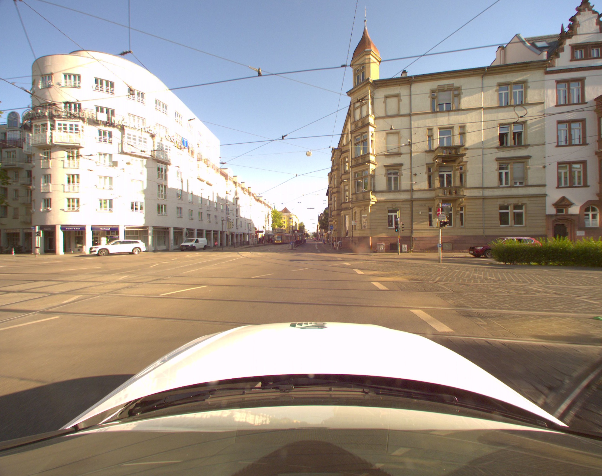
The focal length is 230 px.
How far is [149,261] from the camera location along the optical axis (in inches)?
608

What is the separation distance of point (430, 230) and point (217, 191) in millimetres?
41682

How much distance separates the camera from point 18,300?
5.71 m

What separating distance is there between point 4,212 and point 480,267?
59820 millimetres

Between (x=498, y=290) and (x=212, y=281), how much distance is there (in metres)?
9.08

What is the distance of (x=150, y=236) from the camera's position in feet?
99.1

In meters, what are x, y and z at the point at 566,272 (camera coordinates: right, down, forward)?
(11.30, 1.54, 9.75)

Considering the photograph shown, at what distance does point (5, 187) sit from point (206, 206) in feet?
93.7

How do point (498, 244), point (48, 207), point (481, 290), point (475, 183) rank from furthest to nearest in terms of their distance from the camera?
point (48, 207), point (475, 183), point (498, 244), point (481, 290)

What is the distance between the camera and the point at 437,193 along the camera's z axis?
2243cm

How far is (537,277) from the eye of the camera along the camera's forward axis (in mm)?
8433

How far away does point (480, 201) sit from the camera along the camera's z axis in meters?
22.1

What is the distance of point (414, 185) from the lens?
2304 cm

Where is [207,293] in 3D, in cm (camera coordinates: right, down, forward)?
(-274, 157, 634)

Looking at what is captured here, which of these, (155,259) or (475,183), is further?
(475,183)

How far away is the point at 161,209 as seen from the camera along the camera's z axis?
3262 cm

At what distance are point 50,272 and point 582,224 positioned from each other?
39185mm

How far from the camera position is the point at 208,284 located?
764 centimetres

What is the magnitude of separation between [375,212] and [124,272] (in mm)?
21186

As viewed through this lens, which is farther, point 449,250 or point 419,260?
point 449,250

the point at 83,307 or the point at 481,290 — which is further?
the point at 481,290

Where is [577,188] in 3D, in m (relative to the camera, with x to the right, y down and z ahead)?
(25.22, -4.43, 20.84)

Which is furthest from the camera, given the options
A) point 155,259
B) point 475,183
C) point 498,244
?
point 475,183
